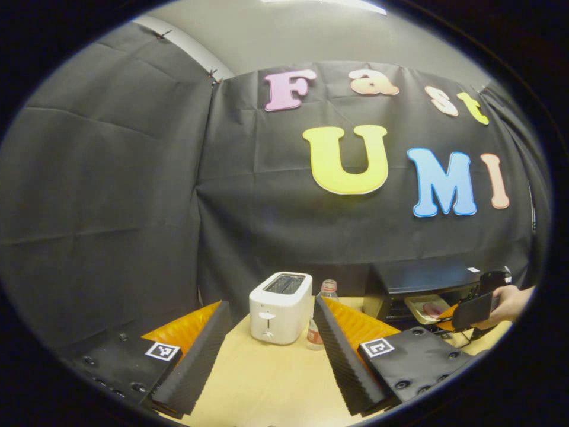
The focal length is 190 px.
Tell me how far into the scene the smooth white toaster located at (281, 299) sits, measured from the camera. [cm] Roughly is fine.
Approximately 40 centimeters.
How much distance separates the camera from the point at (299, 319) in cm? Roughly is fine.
It's roughly 42 centimeters from the lens.
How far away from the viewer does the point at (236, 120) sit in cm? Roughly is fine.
88 centimeters, roughly.
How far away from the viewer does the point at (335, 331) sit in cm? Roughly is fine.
Maybe 9 centimeters.
